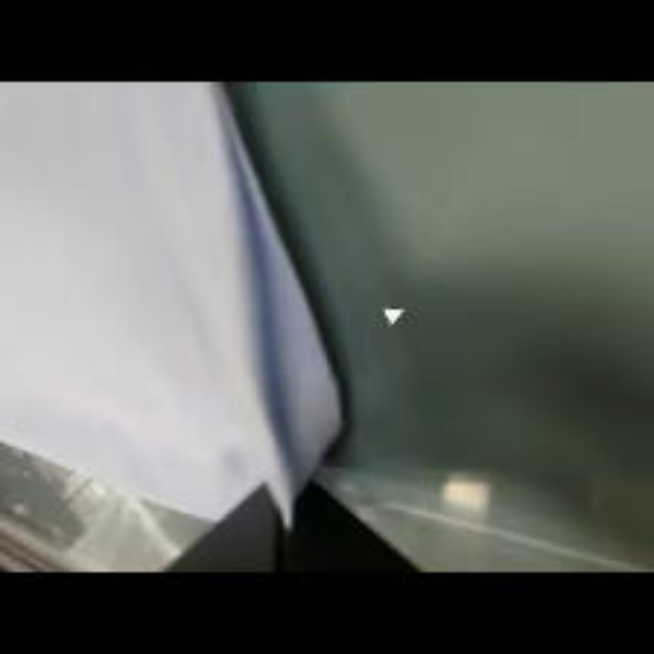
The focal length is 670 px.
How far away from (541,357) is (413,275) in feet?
0.083

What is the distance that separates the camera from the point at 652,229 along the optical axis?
0.087 metres

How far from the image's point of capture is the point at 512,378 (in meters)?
0.118

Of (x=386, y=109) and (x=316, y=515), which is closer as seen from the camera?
(x=386, y=109)

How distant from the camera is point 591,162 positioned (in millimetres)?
86

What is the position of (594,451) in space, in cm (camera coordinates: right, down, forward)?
(5.5, 1.5, 11.8)

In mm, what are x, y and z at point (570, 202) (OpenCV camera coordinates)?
(39, -22, 91)

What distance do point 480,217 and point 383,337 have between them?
1.38 inches

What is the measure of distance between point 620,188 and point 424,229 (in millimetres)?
30

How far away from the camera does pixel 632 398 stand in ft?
0.350

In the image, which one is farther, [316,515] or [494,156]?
[316,515]

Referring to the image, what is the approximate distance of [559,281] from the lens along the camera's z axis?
3.94 inches

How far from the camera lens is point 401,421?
0.468ft

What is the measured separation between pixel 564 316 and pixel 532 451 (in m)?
0.033

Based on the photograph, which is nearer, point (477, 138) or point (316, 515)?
point (477, 138)

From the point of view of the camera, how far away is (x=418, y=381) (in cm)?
13.2

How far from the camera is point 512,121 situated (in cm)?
8.8

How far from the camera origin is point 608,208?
0.291 feet

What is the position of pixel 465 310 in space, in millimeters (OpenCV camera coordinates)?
(31, -9, 114)
